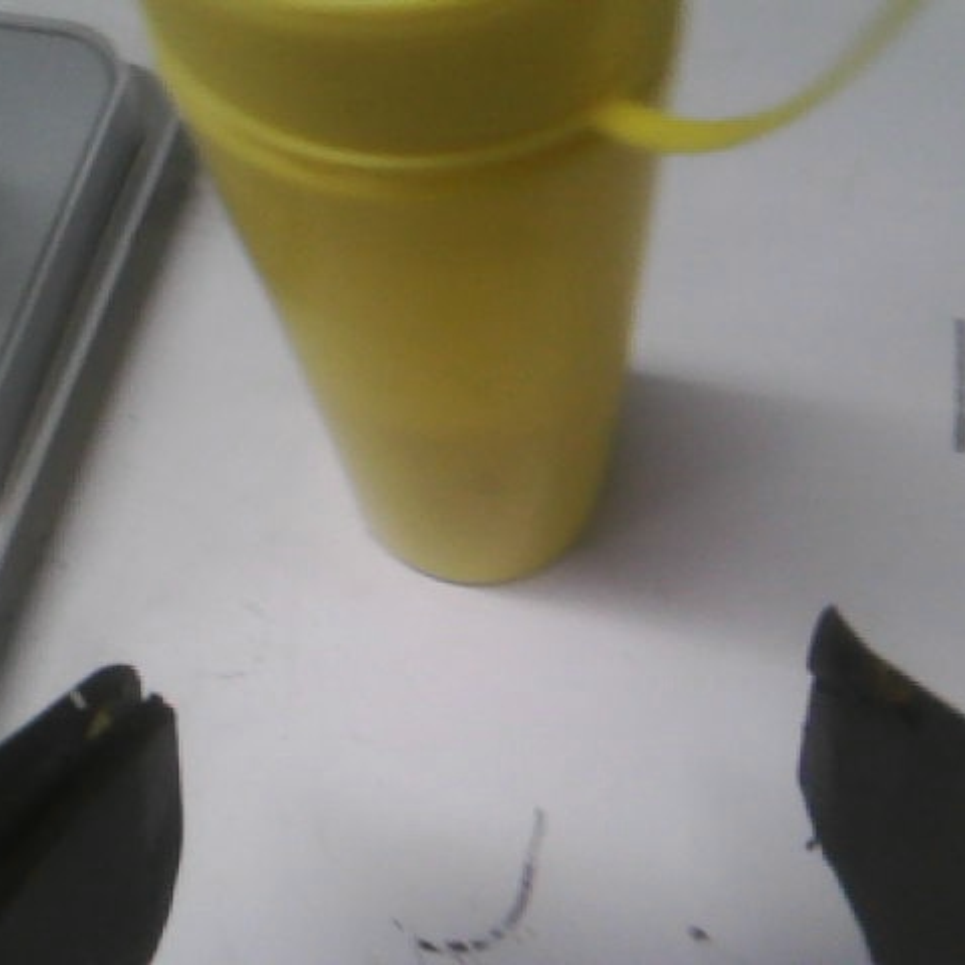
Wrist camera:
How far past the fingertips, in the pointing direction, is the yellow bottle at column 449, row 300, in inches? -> 0.8 in more.
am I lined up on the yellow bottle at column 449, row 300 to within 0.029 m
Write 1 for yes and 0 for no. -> 0
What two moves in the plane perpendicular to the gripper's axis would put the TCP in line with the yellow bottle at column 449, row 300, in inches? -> Move 0.2 in left and 1.9 in up.
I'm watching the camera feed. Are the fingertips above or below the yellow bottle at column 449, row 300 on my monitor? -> In the frame, the fingertips are below the yellow bottle at column 449, row 300.
